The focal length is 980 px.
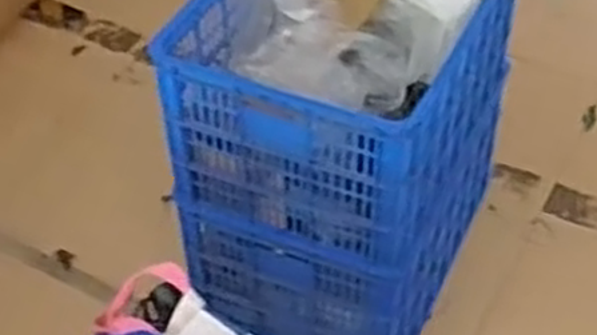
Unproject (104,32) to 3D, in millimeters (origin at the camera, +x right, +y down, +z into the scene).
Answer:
(-453, -316, 2307)

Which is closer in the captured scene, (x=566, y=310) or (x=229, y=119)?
(x=229, y=119)

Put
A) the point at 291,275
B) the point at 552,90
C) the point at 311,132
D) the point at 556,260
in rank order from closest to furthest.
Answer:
the point at 311,132 → the point at 291,275 → the point at 556,260 → the point at 552,90

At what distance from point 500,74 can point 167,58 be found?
639mm

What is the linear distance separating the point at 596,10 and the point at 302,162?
144.3cm

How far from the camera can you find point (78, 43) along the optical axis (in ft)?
7.424

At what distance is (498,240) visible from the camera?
186.5 centimetres

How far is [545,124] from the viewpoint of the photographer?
209.2 cm

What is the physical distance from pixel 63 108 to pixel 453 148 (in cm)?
104.6

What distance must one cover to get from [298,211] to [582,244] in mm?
633

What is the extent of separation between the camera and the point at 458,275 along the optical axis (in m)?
1.822

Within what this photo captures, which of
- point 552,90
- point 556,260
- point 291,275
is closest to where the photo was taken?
point 291,275

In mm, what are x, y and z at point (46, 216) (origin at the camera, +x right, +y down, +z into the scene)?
(-564, 110, 2234)

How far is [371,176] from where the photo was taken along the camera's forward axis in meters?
1.351

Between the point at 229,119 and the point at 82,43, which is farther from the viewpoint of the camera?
the point at 82,43

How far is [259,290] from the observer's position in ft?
5.273

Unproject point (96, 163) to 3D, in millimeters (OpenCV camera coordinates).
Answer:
(-456, -10, 2247)

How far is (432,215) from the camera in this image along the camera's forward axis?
1.539m

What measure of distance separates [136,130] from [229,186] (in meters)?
0.822

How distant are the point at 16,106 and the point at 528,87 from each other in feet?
3.793

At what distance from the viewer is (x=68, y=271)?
5.955 feet

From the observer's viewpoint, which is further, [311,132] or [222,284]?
[222,284]

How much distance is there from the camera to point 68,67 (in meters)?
2.257
